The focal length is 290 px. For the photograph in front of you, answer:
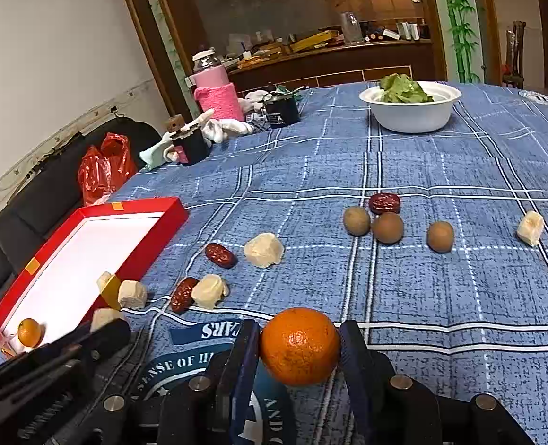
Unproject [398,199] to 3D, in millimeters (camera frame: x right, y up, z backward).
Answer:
(105, 21, -232)

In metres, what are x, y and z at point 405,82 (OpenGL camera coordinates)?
(0.179, 0.204, -0.347)

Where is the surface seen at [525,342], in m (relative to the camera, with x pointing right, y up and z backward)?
(0.141, -0.064, -0.107)

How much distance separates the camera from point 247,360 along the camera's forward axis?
0.091m

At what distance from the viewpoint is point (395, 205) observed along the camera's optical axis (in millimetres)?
230

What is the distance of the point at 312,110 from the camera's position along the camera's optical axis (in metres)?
0.531

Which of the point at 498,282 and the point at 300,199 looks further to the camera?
the point at 300,199

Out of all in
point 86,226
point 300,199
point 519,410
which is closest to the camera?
point 519,410

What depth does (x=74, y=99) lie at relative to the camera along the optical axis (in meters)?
1.255

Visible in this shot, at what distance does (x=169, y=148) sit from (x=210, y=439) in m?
0.542

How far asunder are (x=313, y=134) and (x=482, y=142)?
9.57 inches

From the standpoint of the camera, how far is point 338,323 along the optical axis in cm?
16.8

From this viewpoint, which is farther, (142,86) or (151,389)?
(142,86)

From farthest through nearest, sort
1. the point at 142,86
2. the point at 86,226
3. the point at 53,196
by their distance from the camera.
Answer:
the point at 142,86 → the point at 53,196 → the point at 86,226

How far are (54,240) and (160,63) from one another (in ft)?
5.007

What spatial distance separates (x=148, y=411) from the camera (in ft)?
0.214

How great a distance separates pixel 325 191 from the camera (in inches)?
11.47

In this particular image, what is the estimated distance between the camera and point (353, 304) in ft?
0.573

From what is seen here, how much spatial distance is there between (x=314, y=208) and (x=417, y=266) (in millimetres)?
120

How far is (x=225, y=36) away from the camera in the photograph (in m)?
1.384

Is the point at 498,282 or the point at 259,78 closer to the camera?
the point at 498,282

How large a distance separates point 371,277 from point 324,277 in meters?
0.034

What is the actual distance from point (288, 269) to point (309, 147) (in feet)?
0.733
